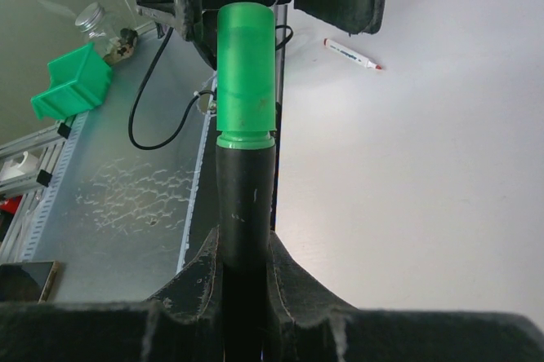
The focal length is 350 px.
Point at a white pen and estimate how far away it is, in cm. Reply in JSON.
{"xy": [346, 52], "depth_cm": 49.0}
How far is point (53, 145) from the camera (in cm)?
78.4
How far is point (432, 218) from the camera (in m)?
0.341
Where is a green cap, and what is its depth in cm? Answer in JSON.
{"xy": [245, 18], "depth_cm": 8.3}
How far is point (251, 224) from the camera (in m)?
0.096
